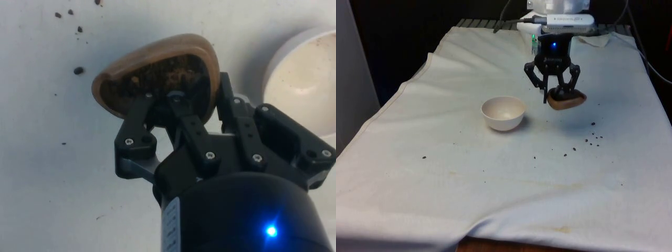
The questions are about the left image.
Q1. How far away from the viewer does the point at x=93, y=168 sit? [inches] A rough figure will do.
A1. About 17 inches.

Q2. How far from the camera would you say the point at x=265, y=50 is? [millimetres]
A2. About 340 millimetres.

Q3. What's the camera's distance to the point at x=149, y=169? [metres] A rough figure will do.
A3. About 0.15 metres.

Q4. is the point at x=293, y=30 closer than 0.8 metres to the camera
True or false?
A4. True.

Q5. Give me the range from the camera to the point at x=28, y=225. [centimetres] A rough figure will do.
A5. About 51 centimetres.

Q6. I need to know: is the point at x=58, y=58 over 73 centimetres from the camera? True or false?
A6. False.

